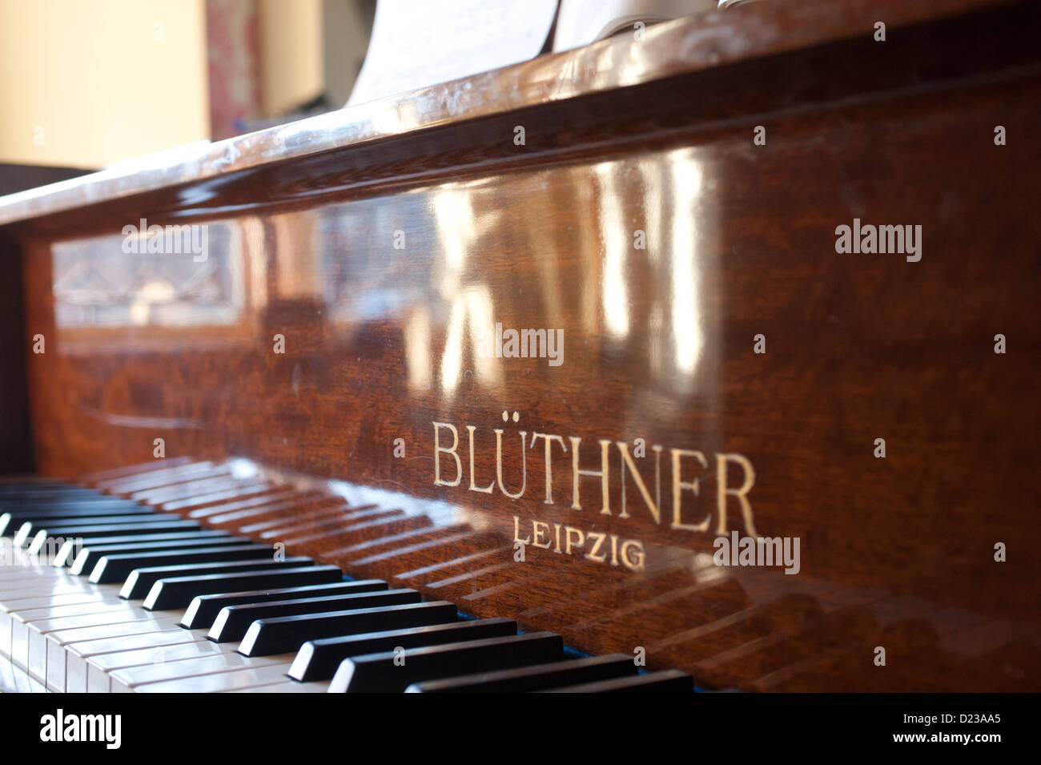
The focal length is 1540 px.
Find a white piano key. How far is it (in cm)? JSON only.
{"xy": [193, 668], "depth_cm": 52.5}
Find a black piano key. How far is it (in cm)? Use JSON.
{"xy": [441, 663], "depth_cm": 50.7}
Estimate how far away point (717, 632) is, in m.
0.503
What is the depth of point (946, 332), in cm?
45.1
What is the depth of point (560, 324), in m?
0.557
